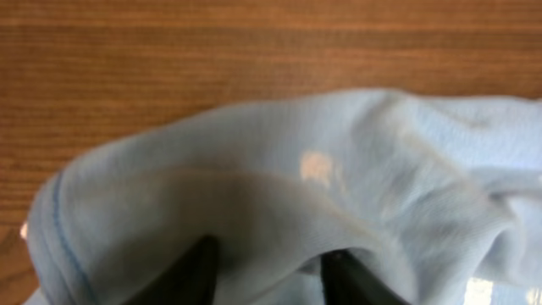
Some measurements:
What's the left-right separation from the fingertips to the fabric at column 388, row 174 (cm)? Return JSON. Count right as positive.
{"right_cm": 5.1}
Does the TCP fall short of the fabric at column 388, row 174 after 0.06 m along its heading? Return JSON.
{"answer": false}
